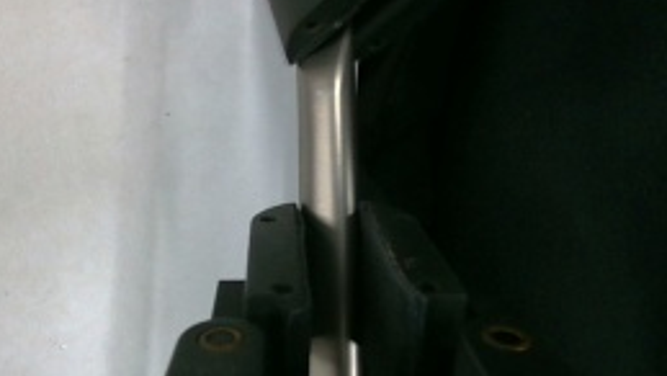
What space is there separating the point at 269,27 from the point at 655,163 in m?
0.157

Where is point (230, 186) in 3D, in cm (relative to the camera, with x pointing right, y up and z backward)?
(-2.9, 0.0, -15.3)

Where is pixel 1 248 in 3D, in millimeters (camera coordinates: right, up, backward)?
(-80, -15, -128)

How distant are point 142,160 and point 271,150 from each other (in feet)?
0.117

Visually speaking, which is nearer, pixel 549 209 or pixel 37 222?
pixel 37 222

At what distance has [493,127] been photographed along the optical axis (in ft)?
0.738

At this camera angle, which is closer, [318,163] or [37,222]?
[318,163]

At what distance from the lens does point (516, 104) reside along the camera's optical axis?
0.224 m

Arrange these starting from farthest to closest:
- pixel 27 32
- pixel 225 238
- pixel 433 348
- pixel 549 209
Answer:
pixel 549 209 → pixel 225 238 → pixel 27 32 → pixel 433 348

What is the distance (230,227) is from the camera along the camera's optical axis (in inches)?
6.02

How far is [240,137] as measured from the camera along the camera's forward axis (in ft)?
0.504

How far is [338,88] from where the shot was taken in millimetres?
88

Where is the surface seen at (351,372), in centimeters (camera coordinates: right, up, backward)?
(0.3, -2.9, -8.8)

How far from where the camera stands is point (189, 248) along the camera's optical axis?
14.8 cm

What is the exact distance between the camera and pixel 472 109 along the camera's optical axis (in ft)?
0.752

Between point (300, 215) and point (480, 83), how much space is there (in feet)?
0.522

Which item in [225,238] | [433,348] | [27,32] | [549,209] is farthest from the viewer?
[549,209]

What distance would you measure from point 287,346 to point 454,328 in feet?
0.069

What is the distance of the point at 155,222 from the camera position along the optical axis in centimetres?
14.4

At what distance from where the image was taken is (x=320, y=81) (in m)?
0.088

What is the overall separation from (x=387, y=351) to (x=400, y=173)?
0.529ft

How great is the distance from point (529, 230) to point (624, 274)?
0.039 meters
